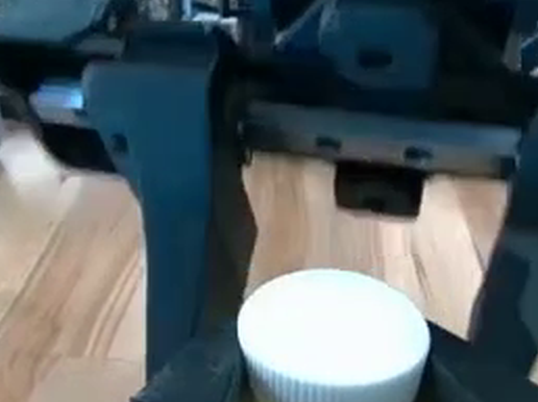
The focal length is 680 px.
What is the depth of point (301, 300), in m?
0.101
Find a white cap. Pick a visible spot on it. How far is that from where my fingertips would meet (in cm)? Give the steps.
Where the fingertips would meet: at (338, 353), depth ≈ 11.0 cm
White cap: at (334, 330), depth ≈ 9.5 cm
Ahead = object depth - fingertip depth = 9.5 - 11.0 = -1.5 cm
Right of the fingertips ≈ -0.2 cm
Down from the fingertips ≈ -0.6 cm
Total distance = √(ahead² + right² + down²) = √((-1.5)² + (-0.2)² + (-0.6)²) = 1.6 cm
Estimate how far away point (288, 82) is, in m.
0.151
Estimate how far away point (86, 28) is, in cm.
14.1
